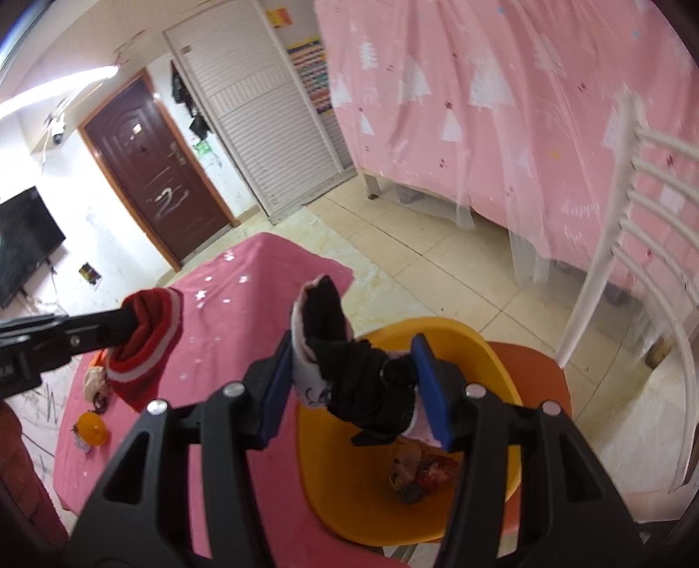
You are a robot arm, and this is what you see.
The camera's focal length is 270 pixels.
Q: In terms of distance from the camera, does pixel (234,78) exceed pixel (157,246)? (yes/no)
A: No
Q: Need depth of pixel (222,80) from the camera. Use cm. Tell me briefly.
A: Close to 143 centimetres.
Q: which of pixel (308,248) and pixel (236,304) does the camera see from farther away
Tell me briefly.
A: I'd go with pixel (308,248).
Q: I want to know how far pixel (236,304) is from pixel (308,248). Use cm. Tell me briefly.
A: Looks like 153 centimetres.
Q: Estimate the camera's range to pixel (325,66). Use cm. Tell me briefly.
A: Estimated at 176 centimetres.
